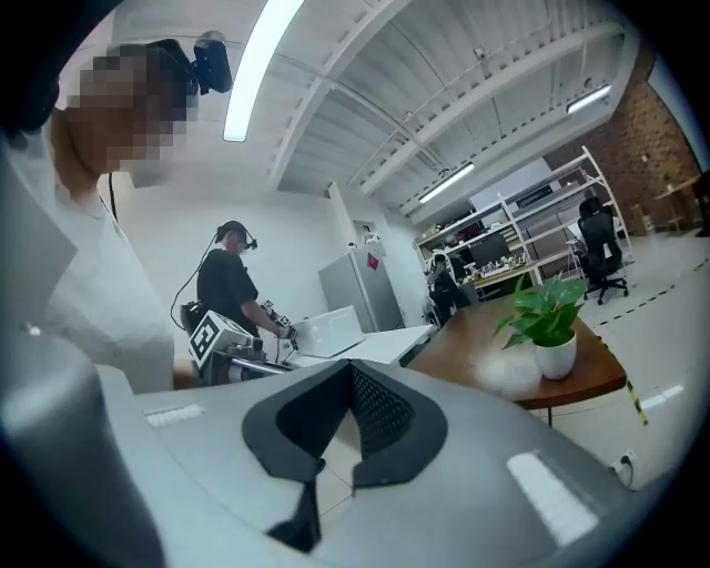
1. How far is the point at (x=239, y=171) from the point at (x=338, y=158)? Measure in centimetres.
Approx. 129 centimeters.
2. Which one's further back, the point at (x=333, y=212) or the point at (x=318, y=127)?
The point at (x=333, y=212).
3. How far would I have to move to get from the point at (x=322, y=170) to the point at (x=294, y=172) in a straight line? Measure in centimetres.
Approx. 39 centimeters.
